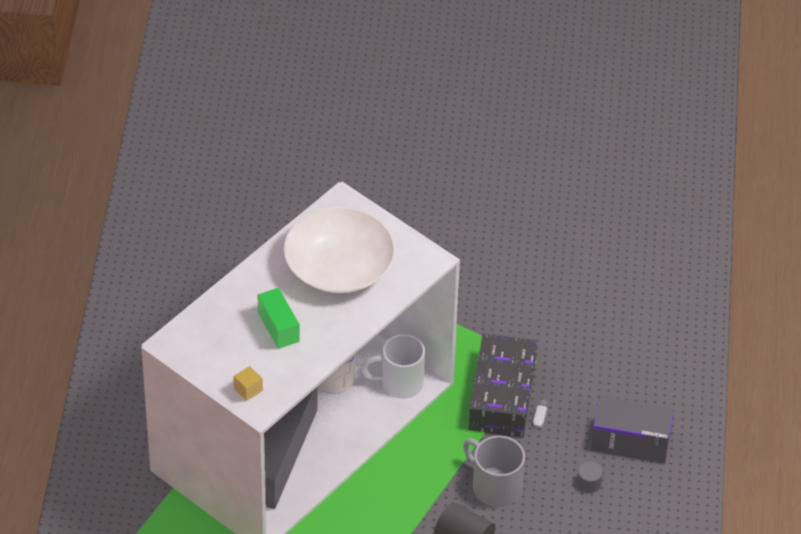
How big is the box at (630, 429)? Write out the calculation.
Real size: about 12.8 cm
Edge pixels: (594, 423), (669, 436)
Size in the image = sqrt((669 - 594)^2 + (436 - 423)^2) = 76 px
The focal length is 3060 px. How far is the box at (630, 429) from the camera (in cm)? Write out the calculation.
Distance from the camera = focal length * real size / size in the image = 3060 * 12.8 / 76 = 515.4 cm
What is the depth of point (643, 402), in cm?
525.6
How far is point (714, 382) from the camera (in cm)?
528.8
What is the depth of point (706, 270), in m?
5.454
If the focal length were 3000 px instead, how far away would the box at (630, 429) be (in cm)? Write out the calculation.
Distance from the camera = focal length * real size / size in the image = 3000 * 12.8 / 76 = 505.3 cm
